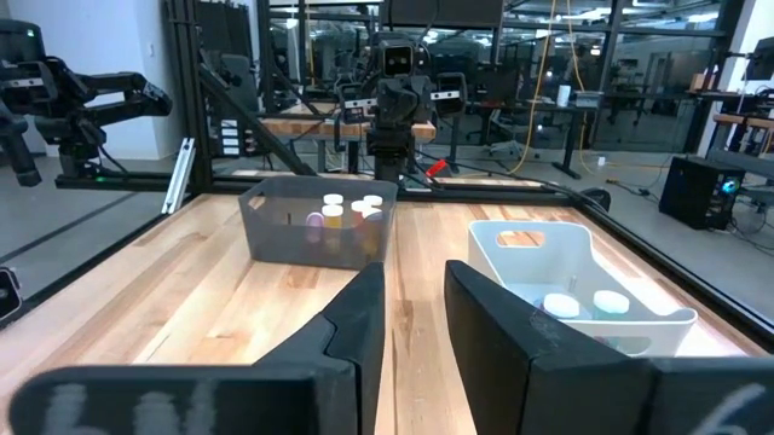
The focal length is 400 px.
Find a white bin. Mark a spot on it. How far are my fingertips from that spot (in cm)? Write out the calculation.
Where the fingertips would meet: pixel (423, 282), depth ≈ 10.9 cm
White bin: pixel (552, 267), depth ≈ 45.8 cm
Forward = object depth - fingertip depth = 45.8 - 10.9 = 34.9 cm
Right of the fingertips ≈ 18.4 cm
Down from the fingertips ≈ 4.2 cm
Total distance = √(forward² + right² + down²) = √(34.9² + 18.4² + 4.2²) = 39.7 cm
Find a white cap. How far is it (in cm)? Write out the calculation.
Location: (560, 306)
Edges: (543, 306), (578, 306)
Size in the image = 578 - 543 = 35 px
True size ≈ 3.0 cm
Depth = focal length × true size / size in the image = 400 × 3.0 / 35 = 34.3 cm
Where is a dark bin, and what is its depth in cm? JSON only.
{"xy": [278, 204], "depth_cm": 58.9}
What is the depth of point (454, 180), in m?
0.84
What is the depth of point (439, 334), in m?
0.38
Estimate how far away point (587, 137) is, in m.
4.77
